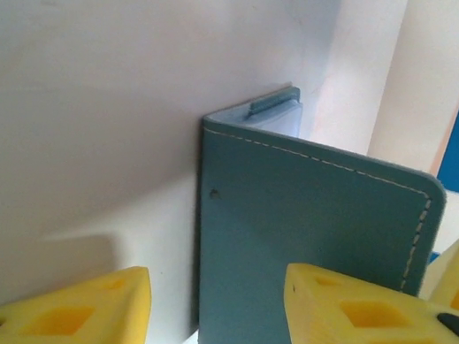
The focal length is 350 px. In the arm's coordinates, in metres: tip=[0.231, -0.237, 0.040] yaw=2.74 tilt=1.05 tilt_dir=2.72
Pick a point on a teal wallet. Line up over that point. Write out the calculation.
Teal wallet: pixel (286, 200)
Spot straight below the gripper: (137, 247)
Gap right in the image ≈ 0.023 m
Gap up in the image ≈ 0.016 m
Image right, in the arm's axes = (cos(yaw), sin(yaw)) = (cos(2.74), sin(2.74)) = (-0.920, 0.391)
Image up, in the arm's axes = (-sin(yaw), cos(yaw)) = (-0.391, -0.920)
Move = gap right × image right + gap up × image up = 0.023 × (-0.920, 0.391) + 0.016 × (-0.391, -0.920) = (-0.027, -0.006) m
Goal = tip + move = (0.231, -0.237) + (-0.027, -0.006) = (0.204, -0.243) m
Length of the move = √((-0.027)² + (-0.006)²) = 0.028 m
Already lined up (within 0.02 m)? 0.028 ≥ 0.02, so no
